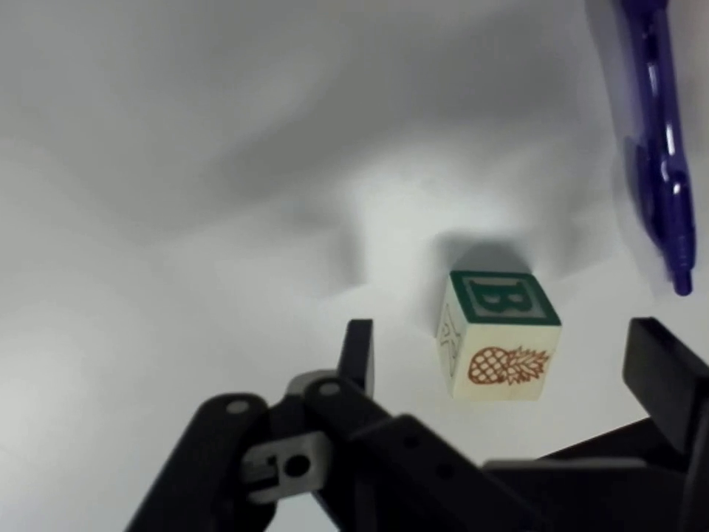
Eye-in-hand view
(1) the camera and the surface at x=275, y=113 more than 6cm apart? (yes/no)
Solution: yes
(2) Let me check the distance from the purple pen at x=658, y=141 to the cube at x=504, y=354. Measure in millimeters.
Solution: 77mm
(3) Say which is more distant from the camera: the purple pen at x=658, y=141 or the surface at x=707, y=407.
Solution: the purple pen at x=658, y=141
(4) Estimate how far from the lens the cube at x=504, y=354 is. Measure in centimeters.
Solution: 16.1cm
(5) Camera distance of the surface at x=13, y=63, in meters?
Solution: 0.145m
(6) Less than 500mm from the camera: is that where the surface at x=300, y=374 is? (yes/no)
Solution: yes
